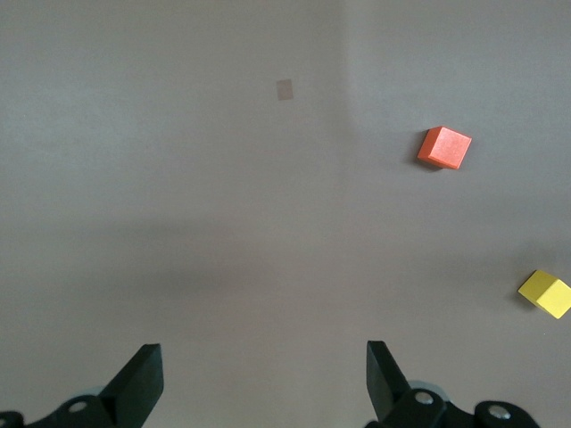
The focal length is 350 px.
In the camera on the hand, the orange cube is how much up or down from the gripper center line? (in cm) 13.5 centimeters up.
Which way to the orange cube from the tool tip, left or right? Right.
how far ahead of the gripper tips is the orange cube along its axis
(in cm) ~34.5 centimeters.
